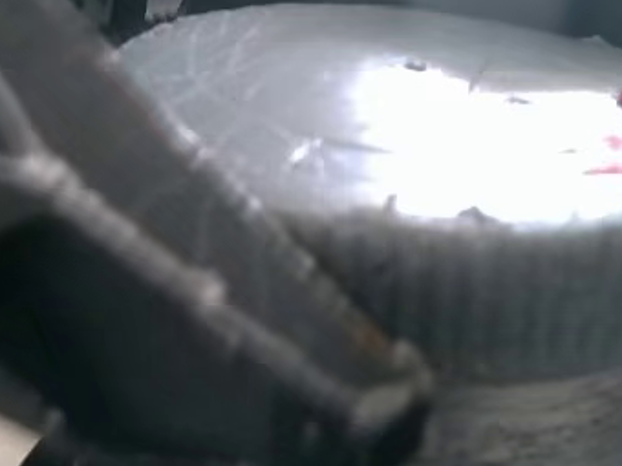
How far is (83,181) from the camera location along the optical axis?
0.052 meters

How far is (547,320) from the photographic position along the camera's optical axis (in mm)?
51

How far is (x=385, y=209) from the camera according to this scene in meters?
0.050

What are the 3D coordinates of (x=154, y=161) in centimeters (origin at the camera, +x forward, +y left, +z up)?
(5.3, 1.2, 0.5)

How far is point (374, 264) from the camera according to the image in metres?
0.050

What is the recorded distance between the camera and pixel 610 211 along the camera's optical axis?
0.167 feet

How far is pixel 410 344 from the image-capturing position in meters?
0.053

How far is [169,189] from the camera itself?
0.053 m

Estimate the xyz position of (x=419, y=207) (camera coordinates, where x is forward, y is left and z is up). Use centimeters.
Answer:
(4.9, -0.7, 0.2)

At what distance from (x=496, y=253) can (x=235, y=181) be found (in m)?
0.019

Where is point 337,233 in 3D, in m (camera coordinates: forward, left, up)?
(0.050, -0.002, 0.000)

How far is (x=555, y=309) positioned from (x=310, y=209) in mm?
18

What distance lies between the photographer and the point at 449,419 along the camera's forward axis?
5.6 centimetres

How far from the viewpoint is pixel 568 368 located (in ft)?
0.181
